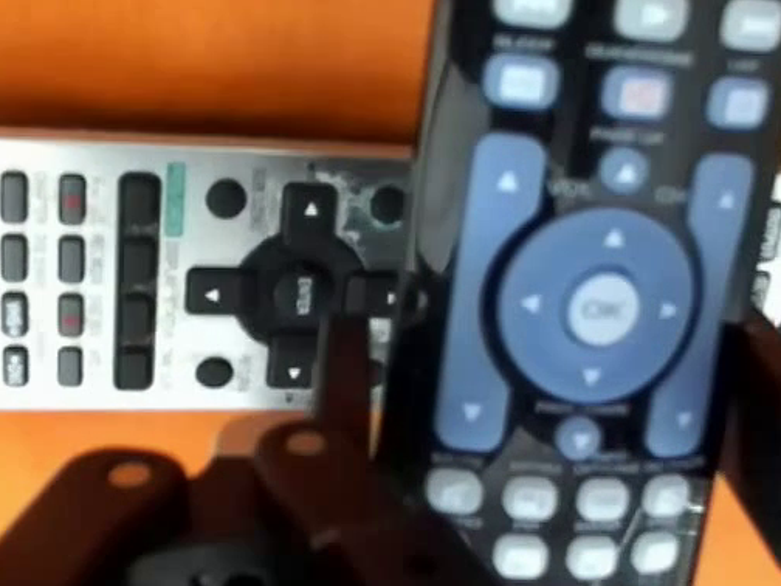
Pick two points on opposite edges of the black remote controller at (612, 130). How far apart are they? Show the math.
Real span ≈ 4.6 cm
Endpoints: (425, 105), (780, 153)
Span in pixels = √((780 - 425)² + (153 - 105)²) = 358 px
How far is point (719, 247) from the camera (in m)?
0.15
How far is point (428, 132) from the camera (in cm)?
14.2
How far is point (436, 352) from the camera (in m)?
0.15
